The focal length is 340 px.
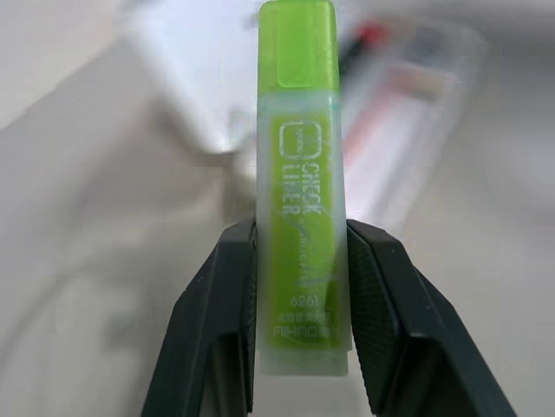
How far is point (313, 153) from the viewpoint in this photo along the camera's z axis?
0.087 meters

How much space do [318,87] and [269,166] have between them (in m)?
0.026

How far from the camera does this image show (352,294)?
0.081 metres

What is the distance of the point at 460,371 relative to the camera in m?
0.054

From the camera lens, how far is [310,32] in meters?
0.095

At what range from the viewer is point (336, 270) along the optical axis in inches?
3.23

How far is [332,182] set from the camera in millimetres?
86

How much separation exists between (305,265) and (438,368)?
0.115 ft

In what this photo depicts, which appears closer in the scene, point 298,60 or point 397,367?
point 397,367

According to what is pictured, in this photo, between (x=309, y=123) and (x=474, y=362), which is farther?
(x=309, y=123)

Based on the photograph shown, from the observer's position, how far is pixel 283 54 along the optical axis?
0.311ft

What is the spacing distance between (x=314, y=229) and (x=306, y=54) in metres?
0.049

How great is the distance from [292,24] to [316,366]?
0.091m

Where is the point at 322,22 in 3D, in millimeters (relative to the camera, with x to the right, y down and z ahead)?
(13, -53, 96)

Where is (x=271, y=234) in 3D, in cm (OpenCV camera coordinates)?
(-0.1, 0.6, 8.5)

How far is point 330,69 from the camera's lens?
3.70 inches

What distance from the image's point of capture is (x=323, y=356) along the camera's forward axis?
8.1 centimetres

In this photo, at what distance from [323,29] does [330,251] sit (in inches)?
2.45

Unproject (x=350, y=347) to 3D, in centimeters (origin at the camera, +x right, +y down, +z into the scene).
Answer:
(1.7, 3.2, 8.0)

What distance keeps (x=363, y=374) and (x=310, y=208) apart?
39 mm

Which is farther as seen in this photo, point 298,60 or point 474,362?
point 298,60
